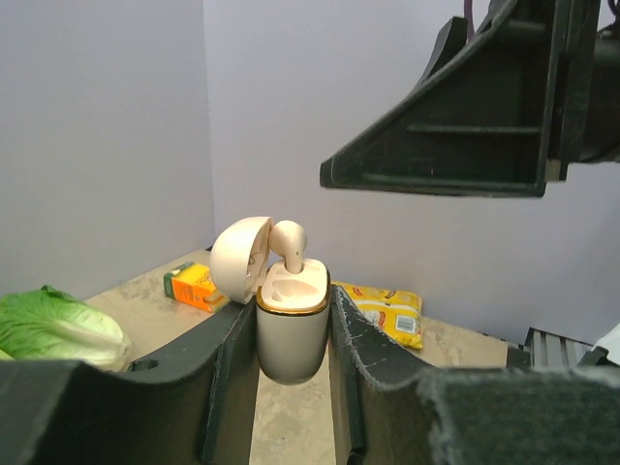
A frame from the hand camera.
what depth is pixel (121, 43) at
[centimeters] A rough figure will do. I'd say 65 centimeters.
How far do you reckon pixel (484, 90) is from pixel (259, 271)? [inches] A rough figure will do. Roughly 5 inches.
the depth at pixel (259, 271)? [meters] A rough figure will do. 0.12 meters, roughly.
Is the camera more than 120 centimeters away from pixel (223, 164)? no
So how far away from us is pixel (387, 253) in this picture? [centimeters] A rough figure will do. That's 76 centimeters.
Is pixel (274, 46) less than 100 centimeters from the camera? yes
